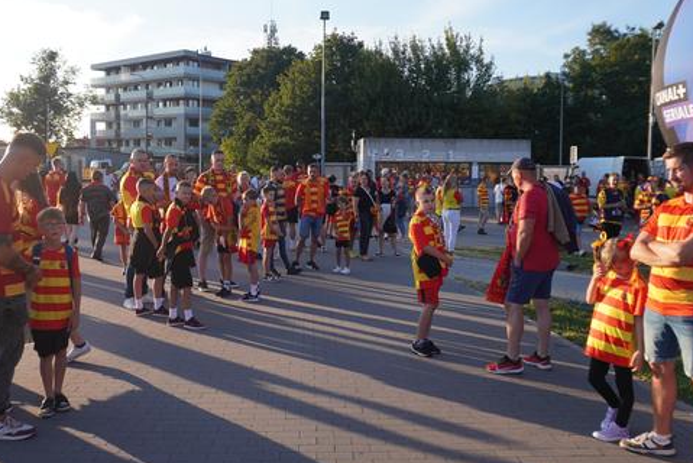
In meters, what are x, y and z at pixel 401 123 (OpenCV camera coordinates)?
(3.70, -7.31, 40.83)

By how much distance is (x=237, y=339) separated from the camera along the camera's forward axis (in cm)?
685

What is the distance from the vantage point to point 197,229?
7514mm

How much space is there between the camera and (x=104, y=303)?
842 cm

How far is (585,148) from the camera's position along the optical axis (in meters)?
48.2

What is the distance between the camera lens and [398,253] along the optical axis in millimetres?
14361

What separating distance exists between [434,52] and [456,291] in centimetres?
3543

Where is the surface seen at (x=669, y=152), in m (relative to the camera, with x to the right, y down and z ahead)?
(2.06, -0.51, 3.91)

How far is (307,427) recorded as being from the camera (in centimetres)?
455

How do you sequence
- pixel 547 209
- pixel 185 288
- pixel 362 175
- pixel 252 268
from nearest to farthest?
pixel 547 209 → pixel 185 288 → pixel 252 268 → pixel 362 175

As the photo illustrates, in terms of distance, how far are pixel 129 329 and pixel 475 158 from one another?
27151 millimetres

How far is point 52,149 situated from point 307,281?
9.04 m

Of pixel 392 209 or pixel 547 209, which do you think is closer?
pixel 547 209

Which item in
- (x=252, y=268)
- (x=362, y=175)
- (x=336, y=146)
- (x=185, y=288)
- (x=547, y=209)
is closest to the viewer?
(x=547, y=209)

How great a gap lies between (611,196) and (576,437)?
8.19 meters

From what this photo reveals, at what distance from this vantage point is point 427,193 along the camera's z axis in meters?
6.14

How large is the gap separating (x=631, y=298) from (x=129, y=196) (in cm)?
746

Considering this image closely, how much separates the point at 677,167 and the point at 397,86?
38.4m

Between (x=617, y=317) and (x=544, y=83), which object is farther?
(x=544, y=83)

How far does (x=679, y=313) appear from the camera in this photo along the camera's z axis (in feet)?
12.3

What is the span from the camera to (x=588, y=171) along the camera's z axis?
109 ft

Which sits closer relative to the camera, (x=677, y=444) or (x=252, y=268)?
(x=677, y=444)

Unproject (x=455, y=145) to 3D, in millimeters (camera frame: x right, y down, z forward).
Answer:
(5700, -4549, 31911)
